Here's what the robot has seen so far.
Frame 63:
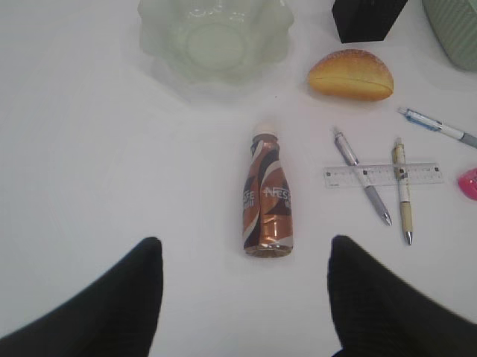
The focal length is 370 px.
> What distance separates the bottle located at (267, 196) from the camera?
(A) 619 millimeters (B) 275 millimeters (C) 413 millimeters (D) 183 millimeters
C
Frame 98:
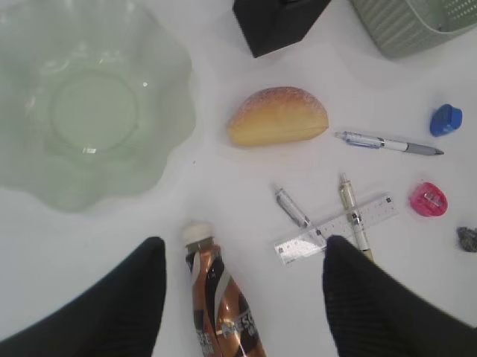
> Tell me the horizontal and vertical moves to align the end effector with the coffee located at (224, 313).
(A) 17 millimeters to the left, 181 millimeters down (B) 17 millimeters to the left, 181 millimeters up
A
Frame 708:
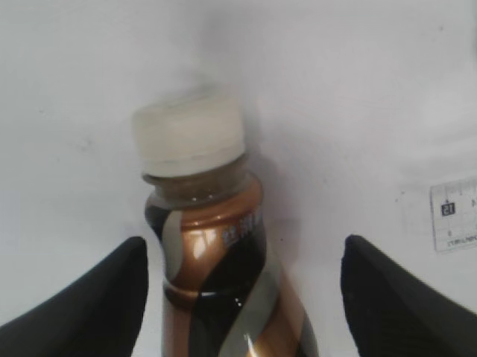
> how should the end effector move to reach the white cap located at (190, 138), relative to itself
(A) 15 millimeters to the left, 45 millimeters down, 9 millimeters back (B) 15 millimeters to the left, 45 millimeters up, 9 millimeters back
B
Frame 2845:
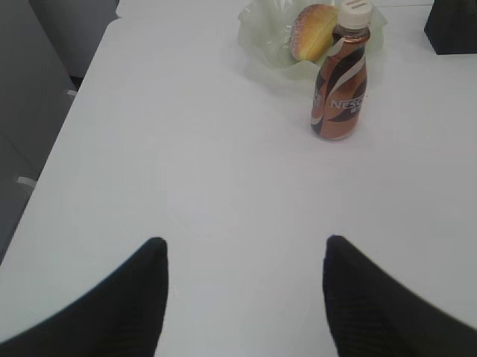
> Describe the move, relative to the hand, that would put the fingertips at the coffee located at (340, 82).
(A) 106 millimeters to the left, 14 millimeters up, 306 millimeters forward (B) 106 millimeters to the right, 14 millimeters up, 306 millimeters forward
B
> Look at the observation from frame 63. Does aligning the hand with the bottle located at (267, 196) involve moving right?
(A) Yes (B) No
A
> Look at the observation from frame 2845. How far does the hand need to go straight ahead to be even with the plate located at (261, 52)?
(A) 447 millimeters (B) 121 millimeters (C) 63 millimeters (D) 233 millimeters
A
